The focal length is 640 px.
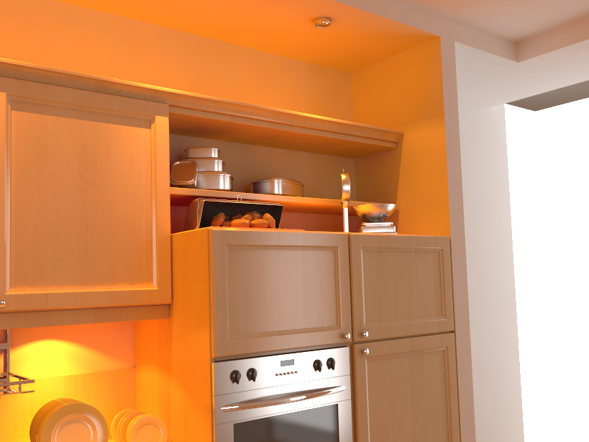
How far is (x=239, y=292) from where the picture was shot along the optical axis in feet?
6.92

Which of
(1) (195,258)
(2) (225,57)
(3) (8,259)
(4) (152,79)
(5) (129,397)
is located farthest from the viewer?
(2) (225,57)

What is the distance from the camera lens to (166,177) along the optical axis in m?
2.28

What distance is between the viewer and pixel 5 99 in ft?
6.49

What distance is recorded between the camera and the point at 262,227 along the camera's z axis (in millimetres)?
2311

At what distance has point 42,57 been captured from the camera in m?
2.39

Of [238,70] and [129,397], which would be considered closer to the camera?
[129,397]

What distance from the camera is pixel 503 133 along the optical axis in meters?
4.13

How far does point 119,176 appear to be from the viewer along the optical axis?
86.0 inches

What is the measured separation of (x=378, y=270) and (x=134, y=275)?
932mm

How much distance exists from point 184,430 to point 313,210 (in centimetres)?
120

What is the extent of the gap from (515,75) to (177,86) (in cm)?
186

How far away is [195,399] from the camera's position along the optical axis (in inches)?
82.4

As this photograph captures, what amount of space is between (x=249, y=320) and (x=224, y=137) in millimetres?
956

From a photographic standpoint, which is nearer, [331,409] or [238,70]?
[331,409]

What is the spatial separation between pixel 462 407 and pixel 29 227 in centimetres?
188

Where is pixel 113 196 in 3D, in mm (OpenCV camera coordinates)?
(-606, -80, 2163)

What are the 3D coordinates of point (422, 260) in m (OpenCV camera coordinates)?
(0.54, 0.17, 2.67)

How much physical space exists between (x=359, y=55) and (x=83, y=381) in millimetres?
1911

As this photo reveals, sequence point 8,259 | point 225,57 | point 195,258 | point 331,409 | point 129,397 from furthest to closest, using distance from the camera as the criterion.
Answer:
1. point 225,57
2. point 129,397
3. point 331,409
4. point 195,258
5. point 8,259

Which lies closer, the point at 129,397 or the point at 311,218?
the point at 129,397

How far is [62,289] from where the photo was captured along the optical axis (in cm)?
203

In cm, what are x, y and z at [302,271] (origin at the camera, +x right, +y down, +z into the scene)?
(3, 18, 228)
